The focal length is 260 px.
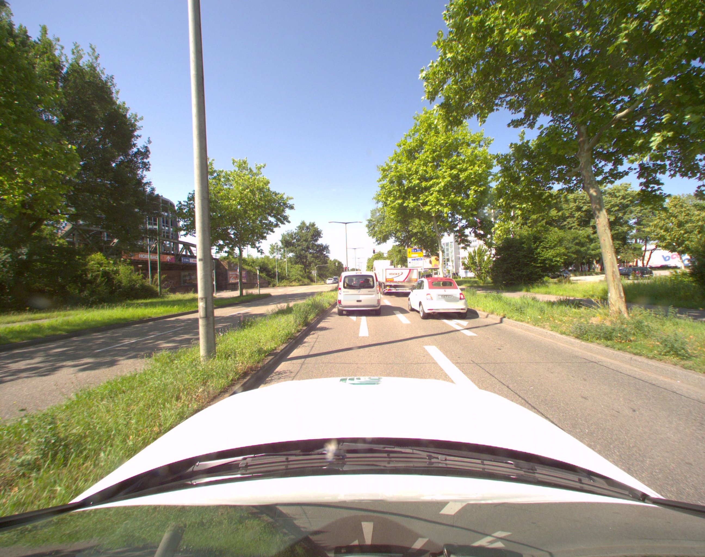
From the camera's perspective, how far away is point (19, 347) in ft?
24.1

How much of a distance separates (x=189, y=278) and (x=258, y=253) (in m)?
30.9

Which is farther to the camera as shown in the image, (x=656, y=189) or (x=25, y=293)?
(x=25, y=293)

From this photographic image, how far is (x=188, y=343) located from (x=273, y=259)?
7001 cm

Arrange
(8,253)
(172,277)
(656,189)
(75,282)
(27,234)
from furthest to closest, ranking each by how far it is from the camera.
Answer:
(172,277)
(75,282)
(8,253)
(27,234)
(656,189)

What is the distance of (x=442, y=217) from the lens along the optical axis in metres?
21.9

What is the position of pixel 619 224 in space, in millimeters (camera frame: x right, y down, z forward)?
(62894, -12405, 63382)

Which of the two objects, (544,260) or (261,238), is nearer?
(544,260)

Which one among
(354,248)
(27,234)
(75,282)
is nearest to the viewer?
(27,234)

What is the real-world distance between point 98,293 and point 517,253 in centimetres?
3489

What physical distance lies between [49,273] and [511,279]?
1367 inches

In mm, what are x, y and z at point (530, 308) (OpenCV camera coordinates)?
(5778, 1028, 8812)

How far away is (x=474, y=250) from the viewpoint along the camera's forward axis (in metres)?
32.1

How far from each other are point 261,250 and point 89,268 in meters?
14.2

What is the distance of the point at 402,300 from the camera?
667 inches

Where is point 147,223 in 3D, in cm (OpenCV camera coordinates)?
(-1761, -443, 2212)

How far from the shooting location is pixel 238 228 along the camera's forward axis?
25176 mm

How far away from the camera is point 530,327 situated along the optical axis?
278 inches

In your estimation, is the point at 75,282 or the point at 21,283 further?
the point at 75,282

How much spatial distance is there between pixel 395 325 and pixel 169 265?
5087 cm

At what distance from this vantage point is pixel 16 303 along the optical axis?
16681 millimetres

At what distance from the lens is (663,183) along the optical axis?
309 inches

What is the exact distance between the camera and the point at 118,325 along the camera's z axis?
10.3 meters
